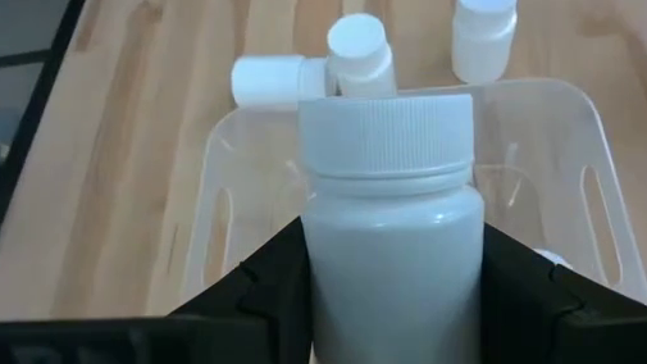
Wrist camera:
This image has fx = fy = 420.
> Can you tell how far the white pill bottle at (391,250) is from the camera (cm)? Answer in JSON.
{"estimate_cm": 7.1}
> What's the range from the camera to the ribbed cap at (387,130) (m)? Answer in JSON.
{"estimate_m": 0.068}
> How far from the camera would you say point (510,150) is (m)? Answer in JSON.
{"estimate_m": 0.271}
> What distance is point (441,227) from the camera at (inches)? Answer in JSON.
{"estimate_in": 2.8}
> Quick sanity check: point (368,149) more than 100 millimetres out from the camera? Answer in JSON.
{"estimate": false}
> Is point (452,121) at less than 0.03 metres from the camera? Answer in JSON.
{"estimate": false}
